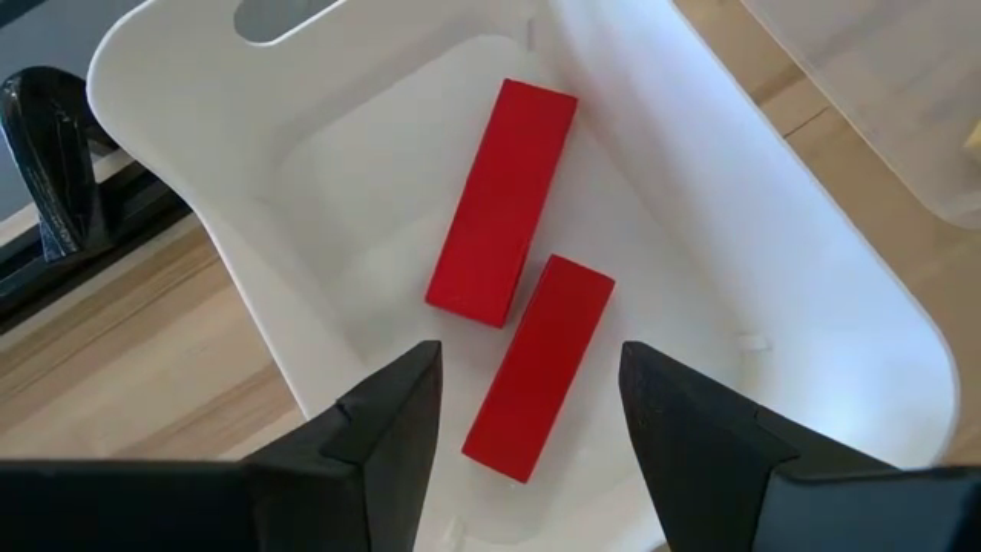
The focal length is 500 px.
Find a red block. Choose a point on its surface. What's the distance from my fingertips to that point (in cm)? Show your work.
Where the fingertips would meet: at (540, 367), depth: about 11.0 cm
Red block: at (512, 170), depth: about 18.5 cm
Forward = object depth - fingertip depth = 18.5 - 11.0 = 7.5 cm
Right of the fingertips: about -0.3 cm
Down from the fingertips: about -6.0 cm
Total distance = sqrt(forward^2 + right^2 + down^2) = sqrt(7.5^2 + (-0.3)^2 + (-6.0)^2) = 9.6 cm
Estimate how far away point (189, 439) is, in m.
0.196
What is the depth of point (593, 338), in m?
0.187
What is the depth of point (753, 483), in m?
0.064
